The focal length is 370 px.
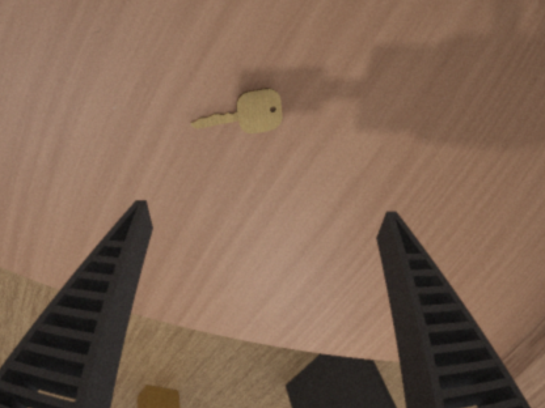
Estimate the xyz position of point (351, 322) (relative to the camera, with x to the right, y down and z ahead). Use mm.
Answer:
(83, 125, 370)

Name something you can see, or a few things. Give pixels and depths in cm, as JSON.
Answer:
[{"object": "key", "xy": [249, 113], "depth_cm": 21.9}]

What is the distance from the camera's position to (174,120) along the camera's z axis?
0.700 feet

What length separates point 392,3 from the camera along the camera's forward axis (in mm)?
201

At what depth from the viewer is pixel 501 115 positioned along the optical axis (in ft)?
0.886

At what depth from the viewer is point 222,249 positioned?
275 millimetres

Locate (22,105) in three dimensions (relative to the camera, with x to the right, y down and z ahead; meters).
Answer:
(-0.151, -0.058, 0.182)

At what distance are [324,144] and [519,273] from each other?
1.247 feet

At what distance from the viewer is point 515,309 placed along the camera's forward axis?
487mm

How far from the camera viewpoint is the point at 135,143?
215mm

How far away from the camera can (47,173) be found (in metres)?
0.210

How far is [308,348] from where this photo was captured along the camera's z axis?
37.8 cm
